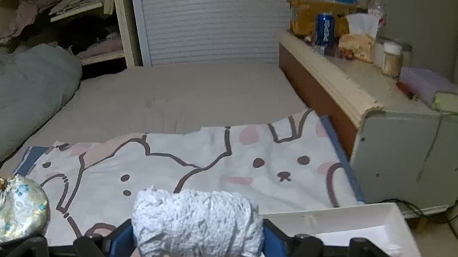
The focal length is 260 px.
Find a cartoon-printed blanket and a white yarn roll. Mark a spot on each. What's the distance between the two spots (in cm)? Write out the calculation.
Cartoon-printed blanket: pixel (284, 165), depth ≈ 45.9 cm
White yarn roll: pixel (203, 228), depth ≈ 11.4 cm
Gap across the image ≈ 15.5 cm
Depth gap = 45.9 - 11.4 = 34.5 cm
Distance = √(gap across the image² + depth gap²) = √(15.5² + 34.5²) = 37.8 cm
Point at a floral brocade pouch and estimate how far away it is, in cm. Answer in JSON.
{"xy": [16, 212], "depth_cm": 17.0}
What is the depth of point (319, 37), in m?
0.684
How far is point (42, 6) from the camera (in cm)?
102.9
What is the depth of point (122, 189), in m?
0.485
